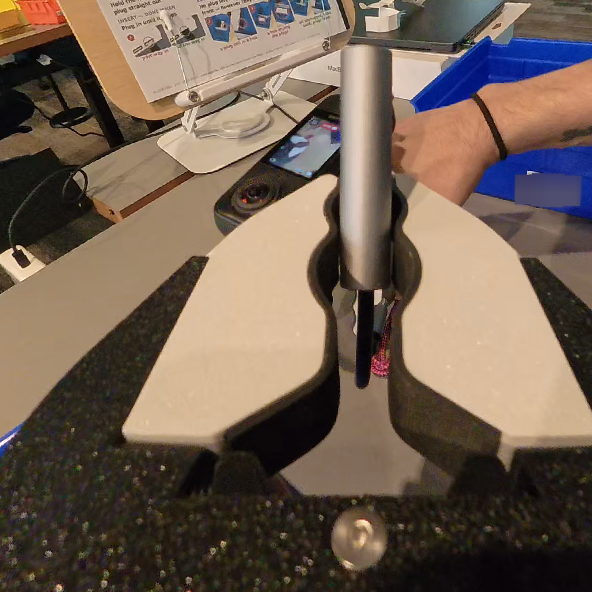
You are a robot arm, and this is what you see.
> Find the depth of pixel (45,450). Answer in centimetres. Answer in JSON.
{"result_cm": 7.1}
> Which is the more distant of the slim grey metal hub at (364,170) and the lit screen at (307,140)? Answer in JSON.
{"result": "lit screen"}
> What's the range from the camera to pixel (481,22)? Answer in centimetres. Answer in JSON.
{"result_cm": 61.5}
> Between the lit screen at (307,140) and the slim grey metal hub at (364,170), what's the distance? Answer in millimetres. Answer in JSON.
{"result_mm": 147}
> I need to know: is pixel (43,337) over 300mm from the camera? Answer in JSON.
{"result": true}
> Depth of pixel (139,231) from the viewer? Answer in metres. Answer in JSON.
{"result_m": 0.558}
